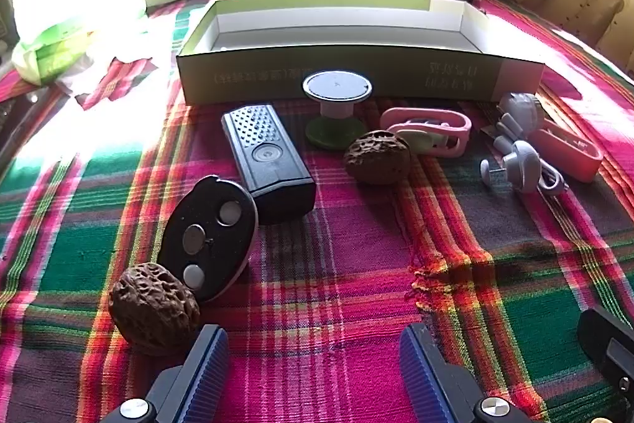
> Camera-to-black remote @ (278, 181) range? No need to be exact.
approx. 15 cm
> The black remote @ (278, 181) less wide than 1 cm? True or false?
false
